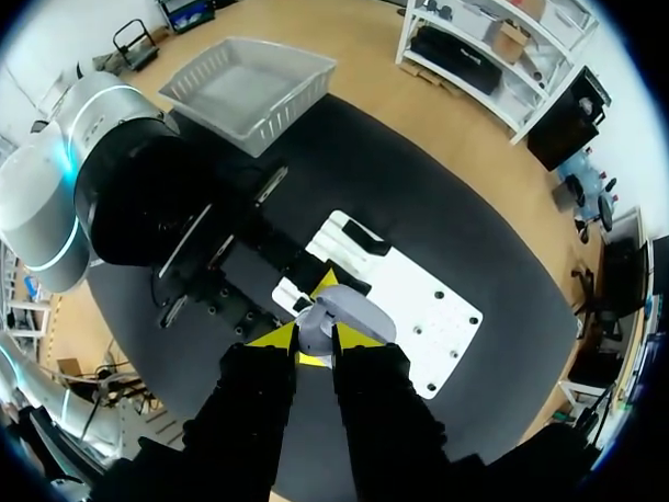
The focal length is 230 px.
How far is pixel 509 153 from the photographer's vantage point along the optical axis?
1.278 meters

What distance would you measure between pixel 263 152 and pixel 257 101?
148mm

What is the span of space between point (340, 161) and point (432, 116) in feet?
4.570

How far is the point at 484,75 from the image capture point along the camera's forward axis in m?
1.056

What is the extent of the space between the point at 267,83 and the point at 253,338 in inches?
20.26

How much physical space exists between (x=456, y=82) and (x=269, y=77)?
164.4cm

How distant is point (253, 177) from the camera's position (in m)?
0.350

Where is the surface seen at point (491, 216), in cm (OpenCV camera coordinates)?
(29.0, -6.0, 35.2)

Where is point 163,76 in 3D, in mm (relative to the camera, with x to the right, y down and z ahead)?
(-1774, -1827, 1390)

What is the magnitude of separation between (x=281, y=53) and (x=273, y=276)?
0.459 m

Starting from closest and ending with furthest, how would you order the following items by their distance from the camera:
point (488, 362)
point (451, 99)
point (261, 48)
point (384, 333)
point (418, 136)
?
point (384, 333) → point (488, 362) → point (261, 48) → point (418, 136) → point (451, 99)

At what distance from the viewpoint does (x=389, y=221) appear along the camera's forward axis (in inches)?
13.51

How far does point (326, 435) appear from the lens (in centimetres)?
27.6

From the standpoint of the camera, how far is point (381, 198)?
1.149ft

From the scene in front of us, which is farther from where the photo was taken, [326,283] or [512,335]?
[512,335]

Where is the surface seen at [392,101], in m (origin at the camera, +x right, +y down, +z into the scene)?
(0.407, -1.020, 1.318)

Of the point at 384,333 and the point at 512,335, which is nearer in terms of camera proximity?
the point at 384,333

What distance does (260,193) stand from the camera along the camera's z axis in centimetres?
13.4

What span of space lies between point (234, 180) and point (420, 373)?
1.394 feet

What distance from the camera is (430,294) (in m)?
0.317

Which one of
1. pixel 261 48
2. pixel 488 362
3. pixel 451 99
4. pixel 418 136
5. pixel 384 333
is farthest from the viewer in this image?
pixel 451 99

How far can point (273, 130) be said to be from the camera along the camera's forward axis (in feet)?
1.105
